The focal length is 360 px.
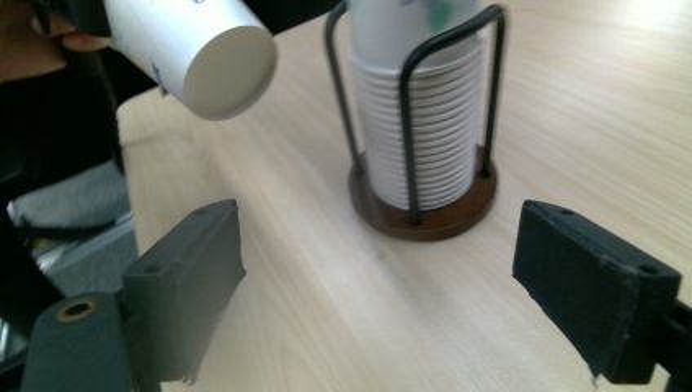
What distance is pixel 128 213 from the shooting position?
123.8cm

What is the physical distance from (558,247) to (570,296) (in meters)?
0.010

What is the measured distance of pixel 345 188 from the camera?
28.1 cm

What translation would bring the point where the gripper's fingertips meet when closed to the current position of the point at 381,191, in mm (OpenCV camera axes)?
(16, -9, 132)

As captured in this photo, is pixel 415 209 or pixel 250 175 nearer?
pixel 415 209

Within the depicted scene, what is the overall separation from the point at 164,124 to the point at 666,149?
0.466m

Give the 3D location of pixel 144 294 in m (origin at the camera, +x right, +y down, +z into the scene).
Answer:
(-0.036, 0.018, 0.064)

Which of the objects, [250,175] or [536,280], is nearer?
[536,280]

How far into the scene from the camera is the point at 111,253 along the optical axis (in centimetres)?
113.2

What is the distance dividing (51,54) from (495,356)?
13.47 inches

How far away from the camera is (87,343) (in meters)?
0.053

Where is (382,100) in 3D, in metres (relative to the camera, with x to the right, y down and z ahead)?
(0.019, -0.049, 0.184)

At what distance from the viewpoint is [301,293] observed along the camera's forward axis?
0.226 meters

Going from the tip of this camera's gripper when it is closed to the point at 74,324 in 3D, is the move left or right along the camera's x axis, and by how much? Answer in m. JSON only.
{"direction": "left", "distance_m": 0.053}

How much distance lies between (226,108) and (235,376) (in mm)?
146

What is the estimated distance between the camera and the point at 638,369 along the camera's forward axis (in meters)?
0.066

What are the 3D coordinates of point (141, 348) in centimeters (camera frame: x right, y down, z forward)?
(-3.8, 2.8, 6.5)

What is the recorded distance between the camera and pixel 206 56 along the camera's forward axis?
13.6cm

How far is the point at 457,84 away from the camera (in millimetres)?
178

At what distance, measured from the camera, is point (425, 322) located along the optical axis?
0.199m

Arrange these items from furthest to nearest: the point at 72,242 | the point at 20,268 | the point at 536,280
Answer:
the point at 72,242
the point at 20,268
the point at 536,280

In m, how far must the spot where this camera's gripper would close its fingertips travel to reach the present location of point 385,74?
0.089

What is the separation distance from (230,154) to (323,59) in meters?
0.180

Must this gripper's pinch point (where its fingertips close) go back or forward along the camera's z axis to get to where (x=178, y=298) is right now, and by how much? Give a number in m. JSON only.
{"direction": "back", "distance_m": 0.047}

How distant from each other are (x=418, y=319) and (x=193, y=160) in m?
0.261

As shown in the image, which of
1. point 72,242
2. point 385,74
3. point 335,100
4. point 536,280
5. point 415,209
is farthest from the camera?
point 72,242

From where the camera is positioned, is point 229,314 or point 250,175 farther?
point 250,175
